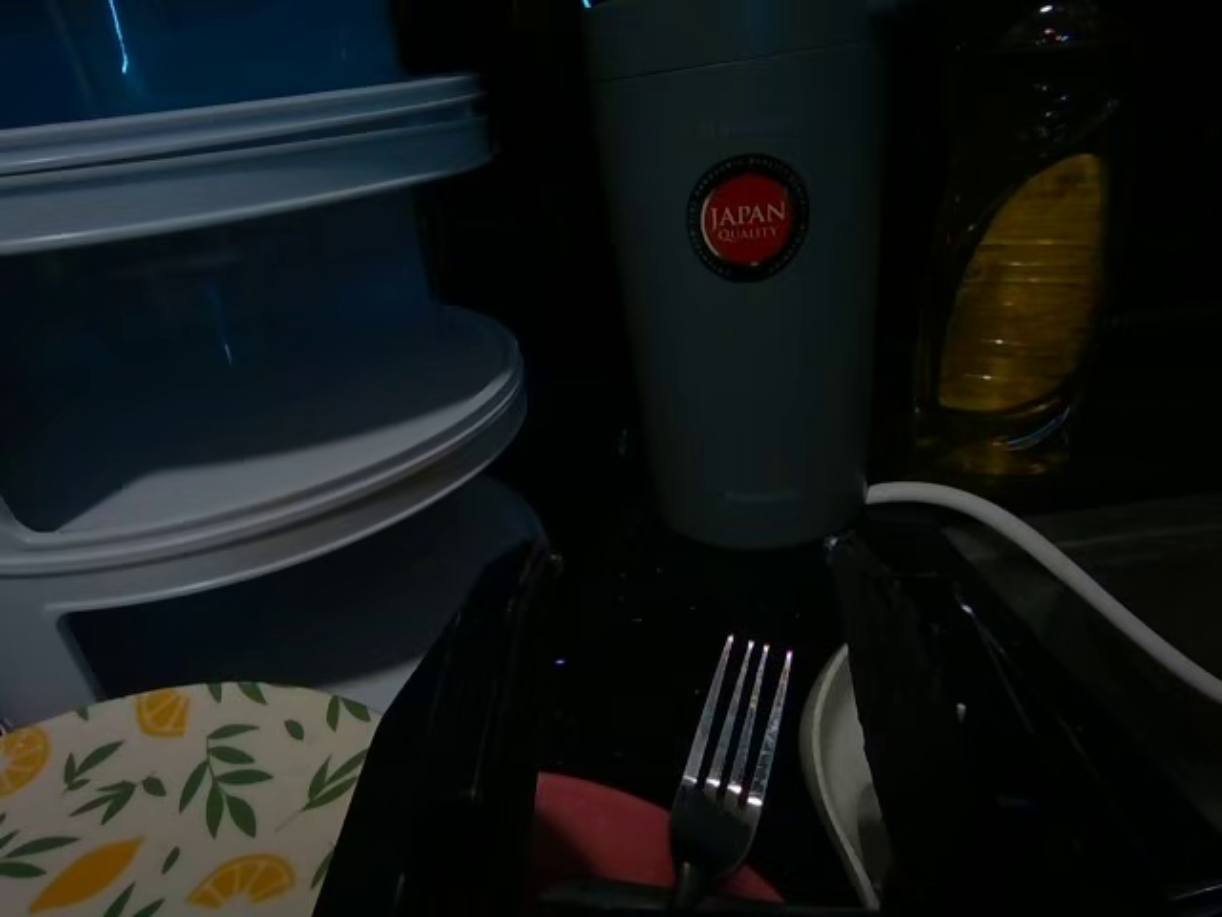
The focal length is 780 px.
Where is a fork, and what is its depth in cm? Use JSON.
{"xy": [715, 812], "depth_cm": 21.3}
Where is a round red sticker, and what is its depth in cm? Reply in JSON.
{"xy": [749, 201], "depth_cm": 28.2}
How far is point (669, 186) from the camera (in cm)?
28.9
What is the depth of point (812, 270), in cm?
29.8
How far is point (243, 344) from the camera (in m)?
0.368
